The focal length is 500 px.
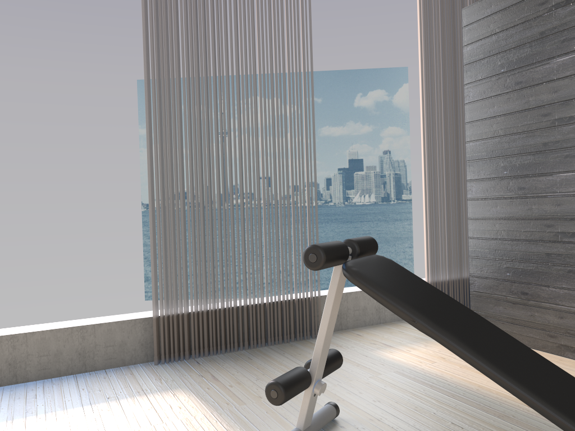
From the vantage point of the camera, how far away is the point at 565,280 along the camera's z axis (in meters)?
2.70

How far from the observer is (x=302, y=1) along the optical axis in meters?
3.26

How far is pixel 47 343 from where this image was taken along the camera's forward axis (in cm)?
265

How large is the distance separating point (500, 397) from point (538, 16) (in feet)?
6.78

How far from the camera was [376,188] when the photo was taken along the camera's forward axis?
32.3m

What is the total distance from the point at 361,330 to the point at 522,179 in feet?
4.70

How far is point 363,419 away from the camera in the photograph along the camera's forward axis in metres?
2.01

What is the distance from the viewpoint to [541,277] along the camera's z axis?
9.29 feet

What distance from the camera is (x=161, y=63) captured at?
2.85m

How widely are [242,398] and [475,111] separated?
2268mm

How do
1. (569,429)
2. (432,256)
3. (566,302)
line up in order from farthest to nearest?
(432,256) > (566,302) > (569,429)

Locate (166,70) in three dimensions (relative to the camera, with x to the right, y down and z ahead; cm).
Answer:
(-69, -83, 286)

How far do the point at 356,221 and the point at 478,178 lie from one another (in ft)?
96.3

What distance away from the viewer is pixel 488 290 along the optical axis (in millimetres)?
3170

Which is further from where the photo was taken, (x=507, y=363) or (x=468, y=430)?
(x=468, y=430)

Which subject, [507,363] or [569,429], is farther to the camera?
[507,363]

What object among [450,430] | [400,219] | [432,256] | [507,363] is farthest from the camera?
[400,219]

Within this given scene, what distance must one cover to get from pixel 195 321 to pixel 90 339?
0.58 meters

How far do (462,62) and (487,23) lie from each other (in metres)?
0.85

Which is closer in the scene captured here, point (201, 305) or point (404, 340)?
point (201, 305)

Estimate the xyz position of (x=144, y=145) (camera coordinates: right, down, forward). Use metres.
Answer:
(-9.52, -4.68, 33.06)

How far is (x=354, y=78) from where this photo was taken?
3225cm

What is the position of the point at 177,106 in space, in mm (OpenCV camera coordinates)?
(-640, -630, 2889)
